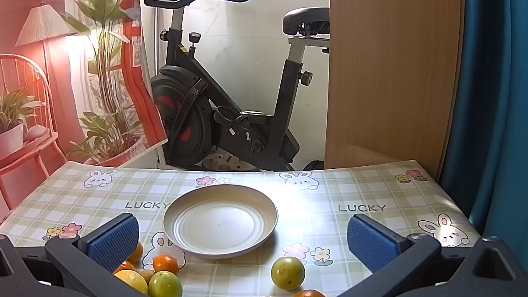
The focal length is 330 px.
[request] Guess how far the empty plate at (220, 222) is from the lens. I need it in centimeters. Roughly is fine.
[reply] Around 53 cm.
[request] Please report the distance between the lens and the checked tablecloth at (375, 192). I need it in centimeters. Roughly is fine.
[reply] Somewhere near 65 cm.
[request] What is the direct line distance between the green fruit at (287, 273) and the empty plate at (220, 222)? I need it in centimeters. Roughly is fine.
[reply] Around 17 cm.
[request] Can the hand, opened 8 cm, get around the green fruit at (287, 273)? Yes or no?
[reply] Yes
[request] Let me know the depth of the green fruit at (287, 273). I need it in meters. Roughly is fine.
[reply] Around 0.39 m.
